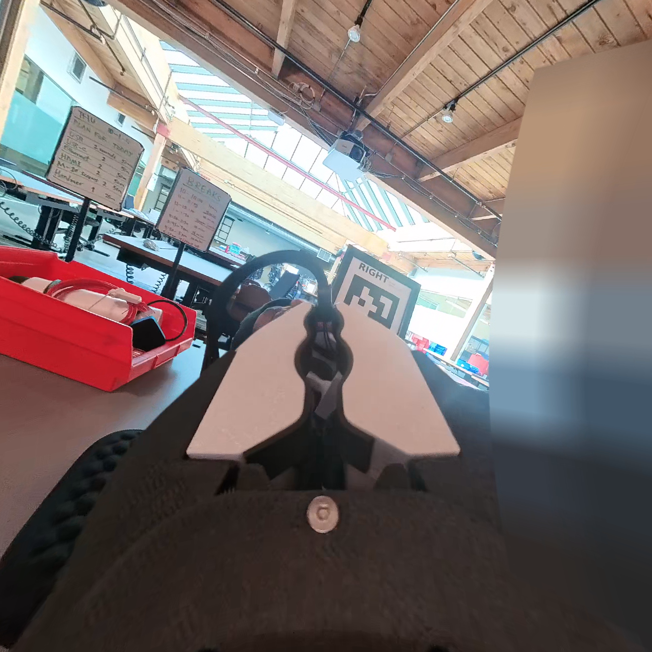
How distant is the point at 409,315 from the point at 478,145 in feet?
12.131

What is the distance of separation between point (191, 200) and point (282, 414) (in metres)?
1.546

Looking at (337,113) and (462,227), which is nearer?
(337,113)

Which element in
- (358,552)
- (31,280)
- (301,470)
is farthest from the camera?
(31,280)

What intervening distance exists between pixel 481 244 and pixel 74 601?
5903 millimetres

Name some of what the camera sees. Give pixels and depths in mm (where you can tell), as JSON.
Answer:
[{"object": "red bin", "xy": [106, 352], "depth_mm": 357}, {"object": "black cable", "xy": [247, 271]}, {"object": "black-and-white marker panel", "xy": [377, 292], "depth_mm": 756}, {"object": "brown table", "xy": [70, 423], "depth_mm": 301}]

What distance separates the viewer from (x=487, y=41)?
2318mm

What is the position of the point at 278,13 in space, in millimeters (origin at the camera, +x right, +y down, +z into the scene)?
(-516, -3377, 2958)

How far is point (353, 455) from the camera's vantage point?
73 mm

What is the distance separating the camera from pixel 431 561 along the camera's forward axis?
44 mm

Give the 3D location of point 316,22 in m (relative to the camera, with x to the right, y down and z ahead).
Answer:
(-0.097, -3.153, 2.843)

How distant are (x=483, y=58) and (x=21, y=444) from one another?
12.352 ft

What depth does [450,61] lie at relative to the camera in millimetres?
2620

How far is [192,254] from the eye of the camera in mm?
2576

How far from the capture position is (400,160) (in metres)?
4.267

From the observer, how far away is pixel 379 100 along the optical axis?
10.441 feet

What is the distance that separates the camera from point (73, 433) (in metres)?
0.290

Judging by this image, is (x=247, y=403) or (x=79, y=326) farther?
(x=79, y=326)
